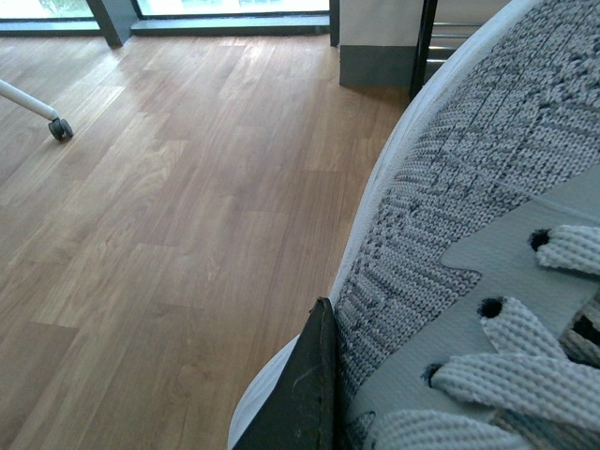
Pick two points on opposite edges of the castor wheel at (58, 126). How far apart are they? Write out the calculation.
True size: about 5.5 cm
Endpoints: (55, 119), (65, 139)
Size in pixels = sqrt((65 - 55)^2 + (139 - 119)^2) = 22 px
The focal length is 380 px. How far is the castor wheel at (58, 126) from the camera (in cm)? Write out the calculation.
Depth = focal length * true size / size in pixels = 380 * 5.5 / 22 = 95.0 cm
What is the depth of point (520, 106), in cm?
7.8
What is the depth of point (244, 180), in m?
0.788
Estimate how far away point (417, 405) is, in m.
0.062
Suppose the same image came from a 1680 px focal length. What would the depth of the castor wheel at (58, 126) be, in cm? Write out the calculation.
Depth = focal length * true size / size in pixels = 1680 * 5.5 / 22 = 420.0 cm
